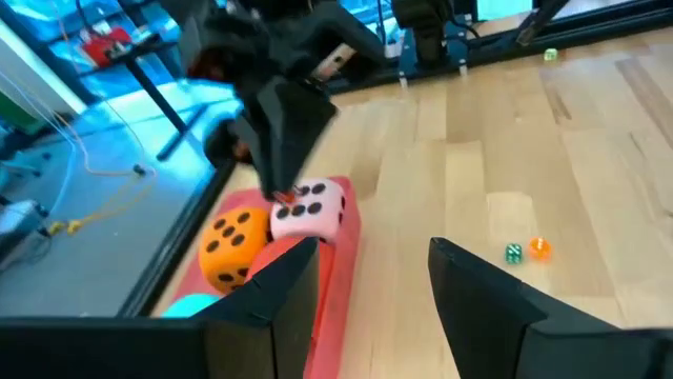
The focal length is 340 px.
Query: Report fingertip-to-smooth pink plastic tray seen at (342, 262) range. Measure in inches. Reply in plain English.
Result: Estimated at 9.7in.
